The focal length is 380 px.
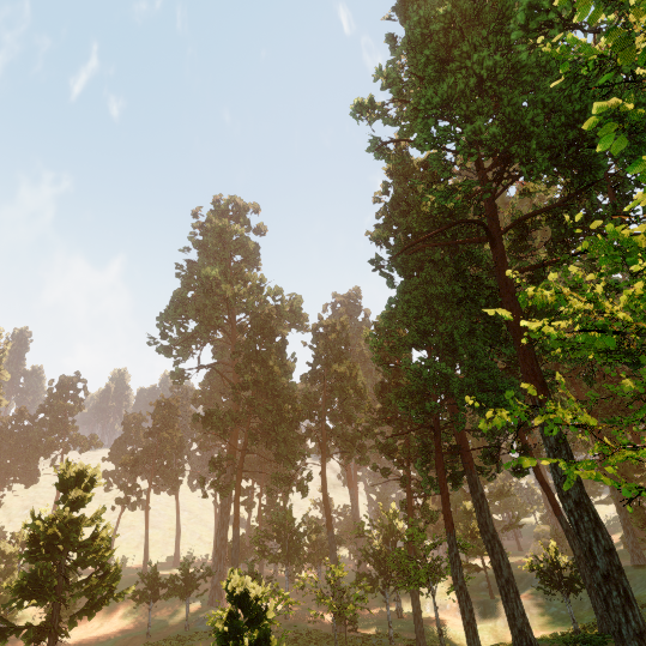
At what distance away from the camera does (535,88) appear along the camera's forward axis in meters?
21.3

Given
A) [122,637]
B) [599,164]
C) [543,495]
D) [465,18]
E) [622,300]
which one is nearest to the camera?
[622,300]

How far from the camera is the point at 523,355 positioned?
19.1m

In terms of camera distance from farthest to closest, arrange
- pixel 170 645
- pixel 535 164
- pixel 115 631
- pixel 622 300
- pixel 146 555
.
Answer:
pixel 146 555, pixel 115 631, pixel 170 645, pixel 535 164, pixel 622 300

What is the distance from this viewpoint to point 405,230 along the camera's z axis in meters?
28.1

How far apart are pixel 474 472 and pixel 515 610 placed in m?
6.85

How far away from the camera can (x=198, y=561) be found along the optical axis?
204 feet

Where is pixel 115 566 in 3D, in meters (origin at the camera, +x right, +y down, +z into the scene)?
(-11.31, 13.28, 19.51)

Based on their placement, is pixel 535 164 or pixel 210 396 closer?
pixel 535 164

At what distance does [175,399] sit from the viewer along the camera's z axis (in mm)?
56227

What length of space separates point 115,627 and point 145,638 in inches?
433

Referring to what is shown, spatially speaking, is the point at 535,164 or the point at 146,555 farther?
the point at 146,555

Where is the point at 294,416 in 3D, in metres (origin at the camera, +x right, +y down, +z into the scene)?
(-3.06, 9.76, 38.98)

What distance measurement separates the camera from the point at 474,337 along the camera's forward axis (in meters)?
23.5

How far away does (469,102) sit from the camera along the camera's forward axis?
19.3m

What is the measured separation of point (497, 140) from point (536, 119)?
6.36ft

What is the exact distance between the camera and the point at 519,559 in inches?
2182

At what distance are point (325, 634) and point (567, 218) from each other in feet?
119

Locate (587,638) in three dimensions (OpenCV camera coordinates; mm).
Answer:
(13899, 16666, 20152)

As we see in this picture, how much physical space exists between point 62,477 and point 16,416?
55224mm

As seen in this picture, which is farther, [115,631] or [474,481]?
[115,631]

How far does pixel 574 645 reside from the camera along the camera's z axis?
18.9m

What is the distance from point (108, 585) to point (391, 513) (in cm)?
2759
